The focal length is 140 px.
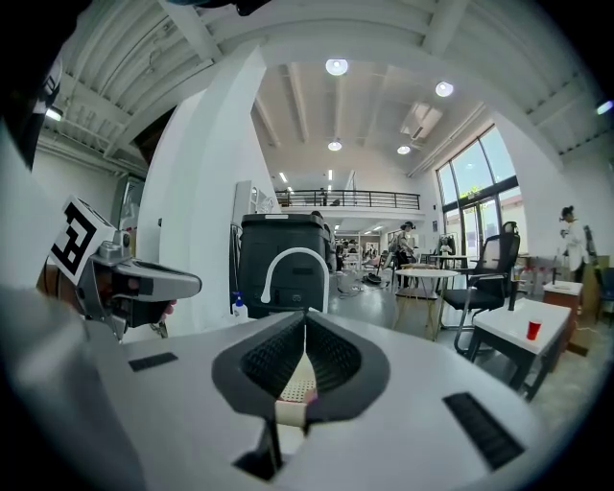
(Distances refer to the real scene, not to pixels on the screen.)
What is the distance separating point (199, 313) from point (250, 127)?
323.0 centimetres

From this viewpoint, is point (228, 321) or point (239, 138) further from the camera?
point (239, 138)

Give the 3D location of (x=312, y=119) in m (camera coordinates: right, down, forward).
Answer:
(0.172, -4.403, 4.232)

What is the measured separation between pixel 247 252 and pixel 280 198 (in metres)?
5.811

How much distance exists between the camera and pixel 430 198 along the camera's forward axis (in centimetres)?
468.8

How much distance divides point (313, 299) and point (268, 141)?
6.549m

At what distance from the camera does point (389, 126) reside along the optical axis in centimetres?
378.2

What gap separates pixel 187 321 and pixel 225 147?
772mm

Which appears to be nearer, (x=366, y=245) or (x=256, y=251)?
(x=256, y=251)

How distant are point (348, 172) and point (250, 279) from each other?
6.238 m

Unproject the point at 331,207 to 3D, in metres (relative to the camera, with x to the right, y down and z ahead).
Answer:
(1.035, -1.526, 6.095)

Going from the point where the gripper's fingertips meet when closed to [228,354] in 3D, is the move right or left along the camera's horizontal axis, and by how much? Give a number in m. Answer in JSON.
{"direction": "left", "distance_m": 0.026}

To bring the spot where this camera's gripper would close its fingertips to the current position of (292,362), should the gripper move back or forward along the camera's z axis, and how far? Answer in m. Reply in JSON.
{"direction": "back", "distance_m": 0.024}

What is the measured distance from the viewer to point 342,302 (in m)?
2.301

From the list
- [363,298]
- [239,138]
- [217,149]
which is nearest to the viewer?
[217,149]

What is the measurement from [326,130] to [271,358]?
6.333 meters

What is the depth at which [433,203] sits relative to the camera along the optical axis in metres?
4.595

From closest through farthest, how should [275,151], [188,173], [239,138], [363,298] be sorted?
[188,173] < [239,138] < [363,298] < [275,151]

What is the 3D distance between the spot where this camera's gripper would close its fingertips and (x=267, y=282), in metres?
0.354

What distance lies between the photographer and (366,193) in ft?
18.937

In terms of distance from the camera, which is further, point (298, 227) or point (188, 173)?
point (298, 227)

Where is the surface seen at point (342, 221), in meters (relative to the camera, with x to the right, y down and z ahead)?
(1.522, -0.966, 6.237)

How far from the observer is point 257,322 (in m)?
0.082

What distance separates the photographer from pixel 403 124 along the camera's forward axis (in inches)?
134.92

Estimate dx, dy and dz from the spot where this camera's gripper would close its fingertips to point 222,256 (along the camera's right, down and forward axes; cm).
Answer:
(-38.4, 0.9, 50.1)

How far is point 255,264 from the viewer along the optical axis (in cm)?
81.4

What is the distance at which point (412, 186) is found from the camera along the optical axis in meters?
5.304
